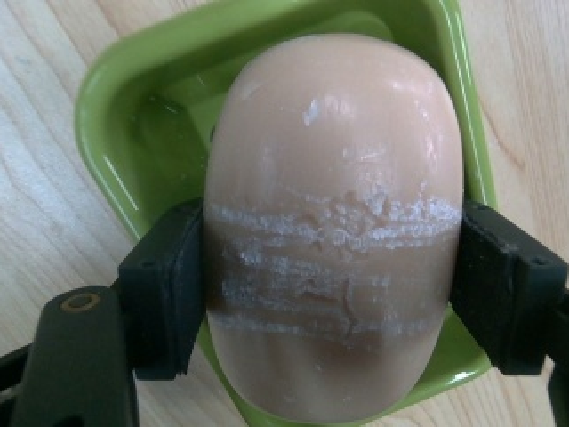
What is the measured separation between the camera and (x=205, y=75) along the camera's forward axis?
0.111 metres

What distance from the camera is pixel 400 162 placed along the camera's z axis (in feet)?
0.216

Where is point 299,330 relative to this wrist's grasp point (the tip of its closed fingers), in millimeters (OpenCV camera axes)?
(-11, 16, -38)

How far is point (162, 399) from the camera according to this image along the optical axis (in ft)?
0.532

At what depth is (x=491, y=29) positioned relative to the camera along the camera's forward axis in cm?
12.1

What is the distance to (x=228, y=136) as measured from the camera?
7.0 centimetres

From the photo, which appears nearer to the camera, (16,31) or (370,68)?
(370,68)

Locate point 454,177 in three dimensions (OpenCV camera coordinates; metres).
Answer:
(0.032, -0.007, 0.072)

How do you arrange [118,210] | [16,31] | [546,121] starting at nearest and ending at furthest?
[118,210], [16,31], [546,121]

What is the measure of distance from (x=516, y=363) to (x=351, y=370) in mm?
31

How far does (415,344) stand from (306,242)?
32 mm

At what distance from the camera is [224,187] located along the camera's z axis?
7.2 centimetres

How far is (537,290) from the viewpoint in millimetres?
66

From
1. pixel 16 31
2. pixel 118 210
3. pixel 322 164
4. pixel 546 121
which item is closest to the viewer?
pixel 322 164

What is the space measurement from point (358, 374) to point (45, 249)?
0.113 metres

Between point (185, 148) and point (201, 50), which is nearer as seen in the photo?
point (201, 50)

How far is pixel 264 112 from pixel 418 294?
45 millimetres

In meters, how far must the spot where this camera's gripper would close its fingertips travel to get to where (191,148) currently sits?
0.050

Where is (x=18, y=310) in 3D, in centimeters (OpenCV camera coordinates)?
(-9.4, 3.4, 14.0)

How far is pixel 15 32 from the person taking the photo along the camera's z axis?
110mm

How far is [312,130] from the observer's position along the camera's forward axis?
64 mm

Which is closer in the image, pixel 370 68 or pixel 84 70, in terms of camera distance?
pixel 370 68

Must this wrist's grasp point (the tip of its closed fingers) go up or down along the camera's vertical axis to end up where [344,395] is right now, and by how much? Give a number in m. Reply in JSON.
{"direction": "down", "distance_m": 0.031}

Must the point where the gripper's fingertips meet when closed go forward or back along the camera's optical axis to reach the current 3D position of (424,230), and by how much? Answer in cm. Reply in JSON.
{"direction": "back", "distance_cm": 4.1}

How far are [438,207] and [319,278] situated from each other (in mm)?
26

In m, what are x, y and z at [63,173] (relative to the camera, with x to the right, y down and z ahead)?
(-0.070, -0.013, 0.125)

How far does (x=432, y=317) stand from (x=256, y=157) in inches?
1.90
